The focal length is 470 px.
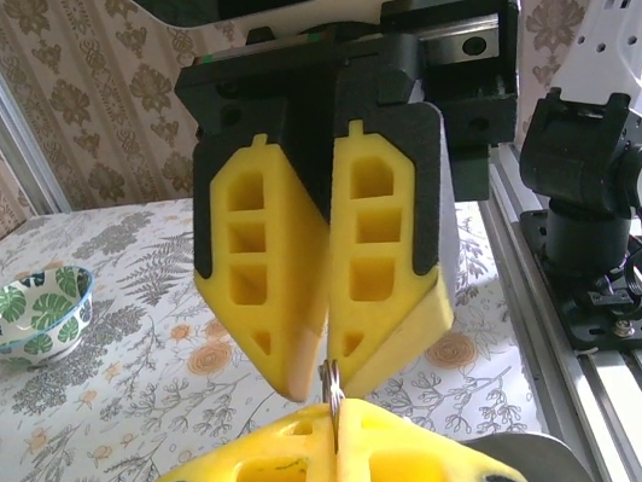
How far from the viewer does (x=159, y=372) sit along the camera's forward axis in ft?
1.319

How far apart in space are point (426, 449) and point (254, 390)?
1.035ft

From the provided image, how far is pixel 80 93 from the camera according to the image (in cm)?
72.8

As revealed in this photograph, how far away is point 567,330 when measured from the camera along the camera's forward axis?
350mm

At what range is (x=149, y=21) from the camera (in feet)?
2.146

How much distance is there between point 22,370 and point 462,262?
0.432 meters

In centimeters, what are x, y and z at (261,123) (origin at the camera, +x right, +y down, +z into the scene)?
(-1.6, -3.1, 12.6)

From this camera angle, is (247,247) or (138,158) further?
(138,158)

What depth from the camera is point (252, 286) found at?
12.2 centimetres

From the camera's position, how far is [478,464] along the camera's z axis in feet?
0.212

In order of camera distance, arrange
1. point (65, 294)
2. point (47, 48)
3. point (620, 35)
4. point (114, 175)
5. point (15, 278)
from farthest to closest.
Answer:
point (114, 175) > point (47, 48) > point (15, 278) > point (65, 294) > point (620, 35)

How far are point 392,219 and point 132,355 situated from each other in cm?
38.8

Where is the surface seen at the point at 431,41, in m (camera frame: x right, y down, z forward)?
(0.029, -0.052, 0.122)

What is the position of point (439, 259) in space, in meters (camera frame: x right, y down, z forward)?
(0.026, 0.004, 0.102)

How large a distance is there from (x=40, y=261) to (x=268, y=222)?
63.6 cm

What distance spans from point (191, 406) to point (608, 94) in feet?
1.230

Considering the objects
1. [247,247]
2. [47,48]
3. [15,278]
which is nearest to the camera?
[247,247]

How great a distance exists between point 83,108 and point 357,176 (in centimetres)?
75.7

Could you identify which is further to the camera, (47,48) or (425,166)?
(47,48)

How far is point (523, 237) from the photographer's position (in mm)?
470

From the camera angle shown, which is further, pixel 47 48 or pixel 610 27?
pixel 47 48

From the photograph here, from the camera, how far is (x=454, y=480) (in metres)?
0.062

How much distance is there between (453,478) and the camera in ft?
0.204
